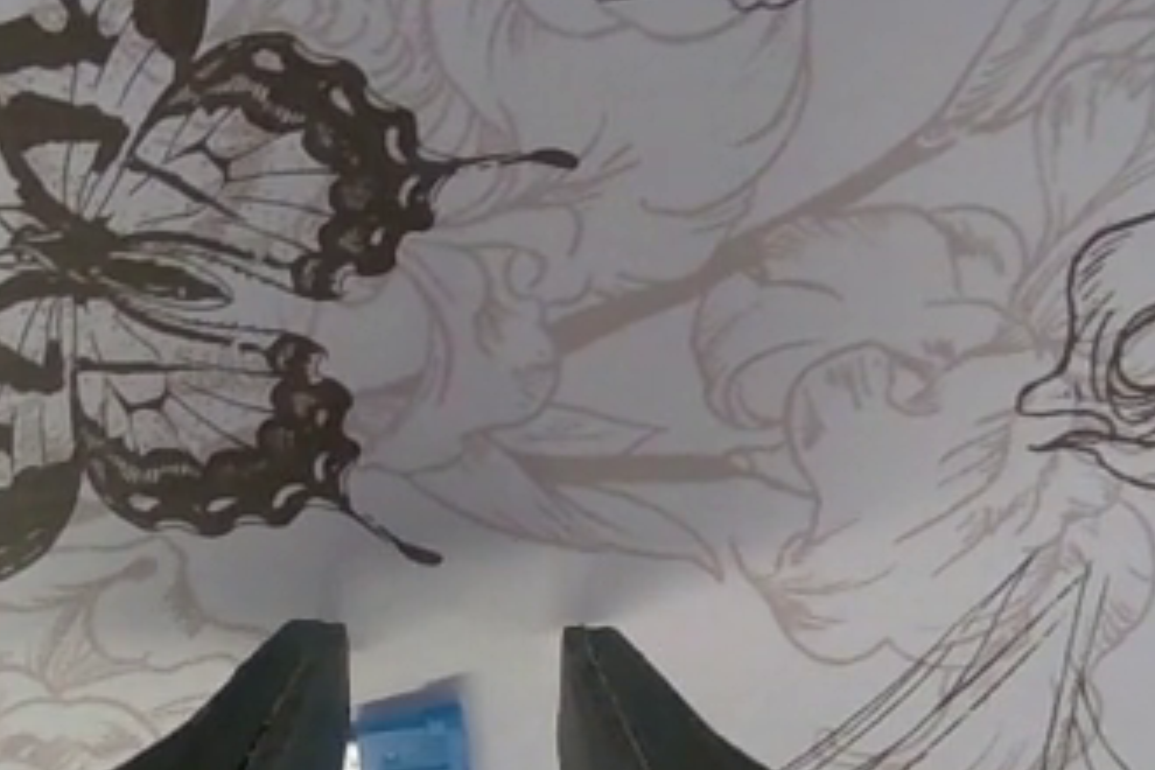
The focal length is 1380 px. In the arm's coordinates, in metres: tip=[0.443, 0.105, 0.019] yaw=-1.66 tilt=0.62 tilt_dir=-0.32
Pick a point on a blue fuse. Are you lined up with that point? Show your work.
Blue fuse: at (411, 743)
Spot straight below the gripper: (413, 635)
Offset right in the image ≈ -0.001 m
Offset up in the image ≈ -0.013 m
Image right, in the arm's axes = (cos(yaw), sin(yaw)) = (cos(-1.66), sin(-1.66)) = (-0.089, -0.996)
Image up, in the arm's axes = (-sin(yaw), cos(yaw)) = (0.996, -0.089)
Move = offset right × image right + offset up × image up = -0.001 × (-0.089, -0.996) + (-0.013) × (0.996, -0.089) = (-0.013, 0.002) m
Goal = tip + move = (0.443, 0.105) + (-0.013, 0.002) = (0.430, 0.107) m
Length of the move = √((-0.013)² + 0.002²) = 0.013 m
Lined up (within 0.02 m)? 0.013 < 0.02, so yes
